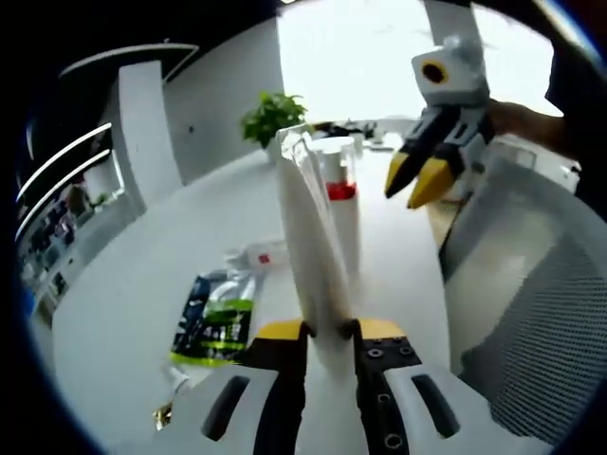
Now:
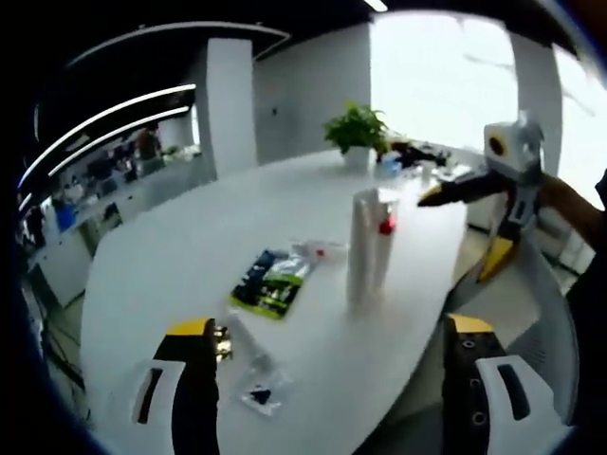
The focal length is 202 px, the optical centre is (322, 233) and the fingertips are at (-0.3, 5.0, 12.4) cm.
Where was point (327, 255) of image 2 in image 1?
[273, 260]
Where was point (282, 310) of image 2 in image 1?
[239, 353]
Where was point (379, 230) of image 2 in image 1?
[332, 196]
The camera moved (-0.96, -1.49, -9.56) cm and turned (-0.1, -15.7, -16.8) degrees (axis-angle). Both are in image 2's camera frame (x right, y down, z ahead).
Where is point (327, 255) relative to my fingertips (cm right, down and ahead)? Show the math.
In image 1: (273, 260)
Lens distortion: small
With the camera's turn undone = (273, 260) rotated by (0.1, 15.7, 16.8) degrees = (323, 252)
Shift in x = 323 − 327 = -4 px, too small to triangulate
Depth by eye ≈ 39.3 cm
Right of the camera = (x − centre x) × depth / focal length = (327 − 322) × 39.3 / 202 = 1.0 cm
Down from the camera = (y − centre y) × depth / focal length = (255 − 233) × 39.3 / 202 = 4.3 cm
From the fingertips = (right, down, depth) − fingertips = (1.0, 4.3, 39.3) − (-0.3, 5.0, 12.4) = (1.3, -0.7, 26.9) cm
Is that point where the fingertips would close? no
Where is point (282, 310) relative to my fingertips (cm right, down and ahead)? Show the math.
In image 1: (239, 353)
Lens distortion: too large to triangulate
Depth by eye ≈ 29.2 cm
Right of the camera ≈ -6.2 cm
Down from the camera ≈ 11.8 cm
From the fingertips = (right, down, depth) − fingertips = (-6.2, 11.8, 29.2) − (-0.3, 5.0, 12.4) = (-5.9, 6.8, 16.8) cm
Is that point where the fingertips would close? no
